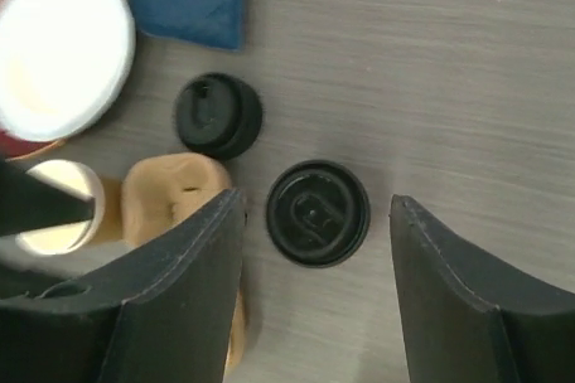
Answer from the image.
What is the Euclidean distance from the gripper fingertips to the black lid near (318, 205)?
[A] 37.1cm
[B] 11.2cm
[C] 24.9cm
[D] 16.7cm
C
